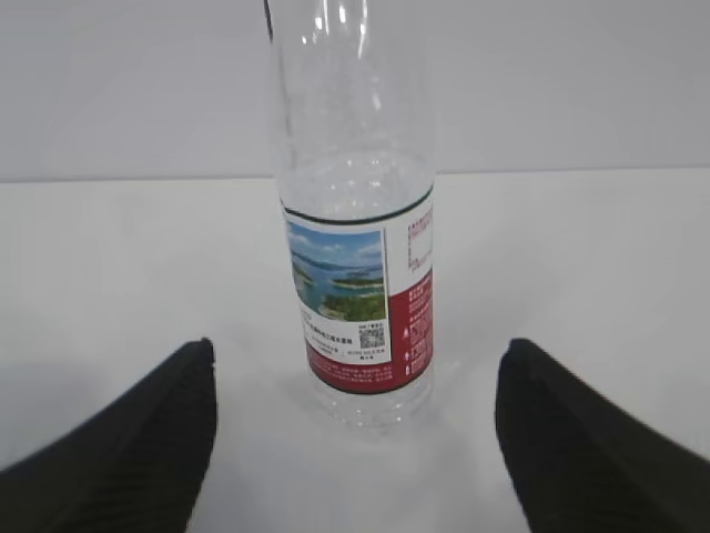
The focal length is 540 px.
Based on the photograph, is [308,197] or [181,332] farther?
[181,332]

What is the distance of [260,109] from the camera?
46.8 centimetres

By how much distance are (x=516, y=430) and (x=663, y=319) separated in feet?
0.84

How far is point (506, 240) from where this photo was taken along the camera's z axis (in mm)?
394

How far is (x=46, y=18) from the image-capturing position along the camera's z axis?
0.44m

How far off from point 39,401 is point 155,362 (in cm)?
6.3

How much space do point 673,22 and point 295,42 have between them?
0.920ft

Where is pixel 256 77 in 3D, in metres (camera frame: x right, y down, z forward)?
(-0.083, -0.139, 0.451)

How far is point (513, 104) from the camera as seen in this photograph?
1.458ft

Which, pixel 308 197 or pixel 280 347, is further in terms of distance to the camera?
pixel 280 347

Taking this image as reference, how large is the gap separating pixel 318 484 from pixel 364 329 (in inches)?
3.21

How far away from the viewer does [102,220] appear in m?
0.46

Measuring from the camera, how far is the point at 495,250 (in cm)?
38.5

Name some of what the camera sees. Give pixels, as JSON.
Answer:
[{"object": "Nongfu Spring water bottle", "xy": [357, 268]}]

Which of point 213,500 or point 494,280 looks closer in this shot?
point 213,500

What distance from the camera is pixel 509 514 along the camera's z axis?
23.1 centimetres

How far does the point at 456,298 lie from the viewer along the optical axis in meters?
0.35

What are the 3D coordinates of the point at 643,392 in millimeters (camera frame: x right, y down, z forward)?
(144, 73, 275)
